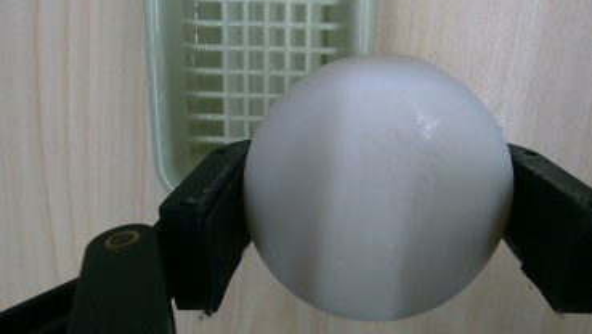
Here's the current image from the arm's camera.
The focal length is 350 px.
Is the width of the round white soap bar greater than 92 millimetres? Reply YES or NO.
NO
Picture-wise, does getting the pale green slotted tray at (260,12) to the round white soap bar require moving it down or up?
down
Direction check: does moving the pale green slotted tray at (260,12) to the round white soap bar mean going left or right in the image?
right
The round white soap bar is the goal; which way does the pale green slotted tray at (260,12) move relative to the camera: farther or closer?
closer
